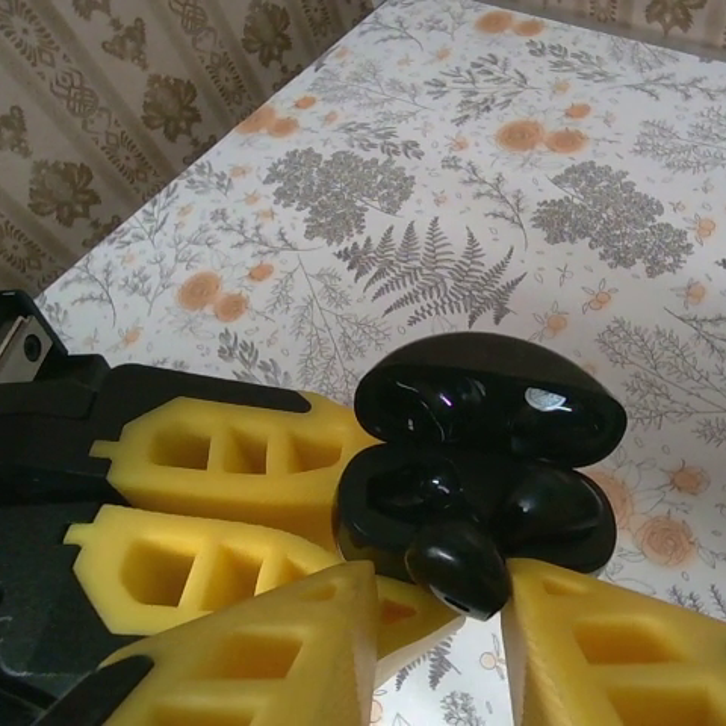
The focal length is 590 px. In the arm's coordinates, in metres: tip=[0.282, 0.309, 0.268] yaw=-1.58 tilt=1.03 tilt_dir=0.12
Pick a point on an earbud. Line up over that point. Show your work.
Earbud: pixel (454, 560)
Where the gripper would land: (438, 587)
Offset right in the picture ≈ 0.005 m
Offset up in the picture ≈ 0.001 m
Picture right, in the arm's axes = (cos(yaw), sin(yaw)) = (cos(-1.58), sin(-1.58)) = (-0.009, -1.000)
Picture up, in the arm's axes = (-sin(yaw), cos(yaw)) = (1.000, -0.009)
Move = offset right × picture right + offset up × picture up = 0.005 × (-0.009, -1.000) + 0.001 × (1.000, -0.009) = (0.001, -0.005) m
New position = tip + move = (0.282, 0.309) + (0.001, -0.005) = (0.283, 0.304) m
Length of the move = √(0.001² + (-0.005)²) = 0.005 m
Already lined up (within 0.02 m)? 0.005 < 0.02, so yes
